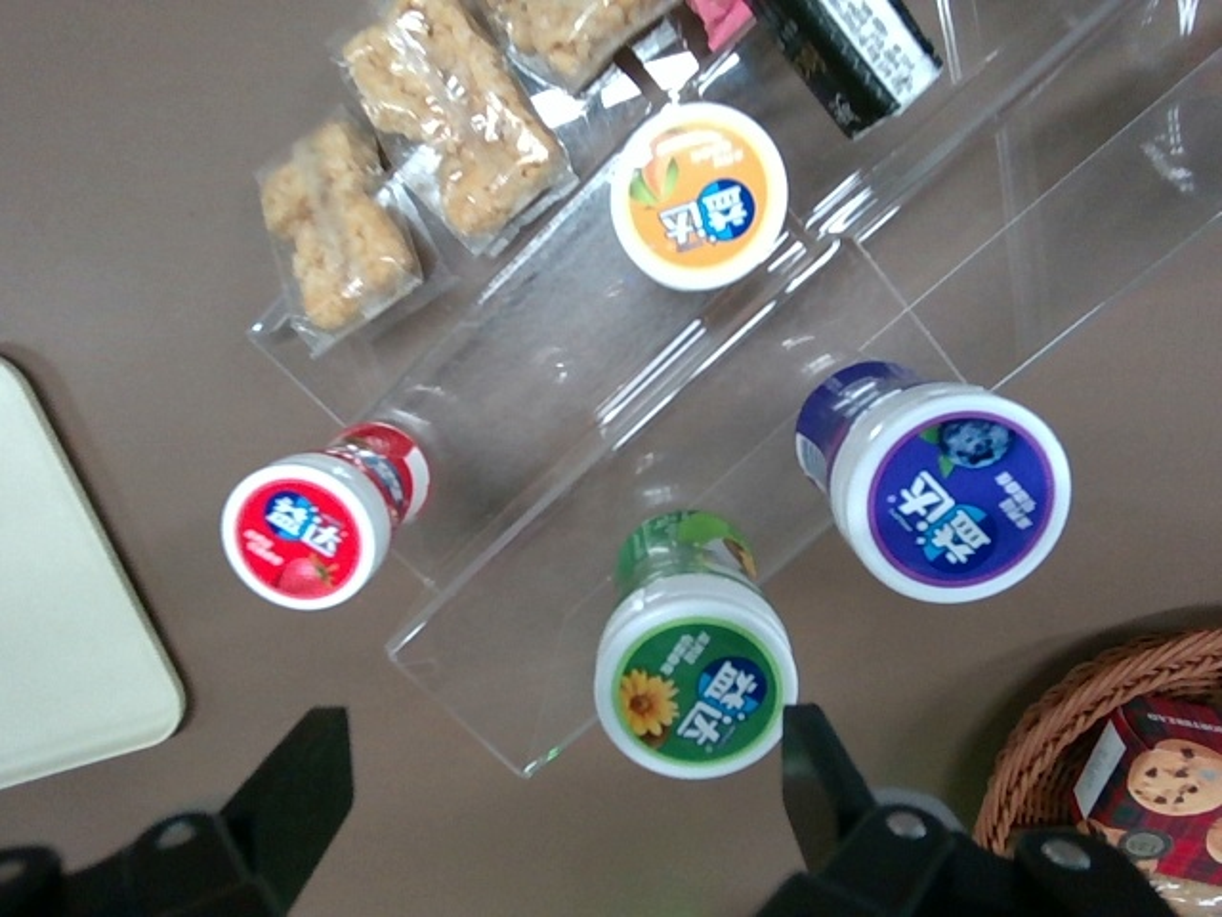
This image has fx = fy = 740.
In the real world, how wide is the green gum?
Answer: 5.2 cm
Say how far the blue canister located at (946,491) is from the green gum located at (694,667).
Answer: 7.8 cm
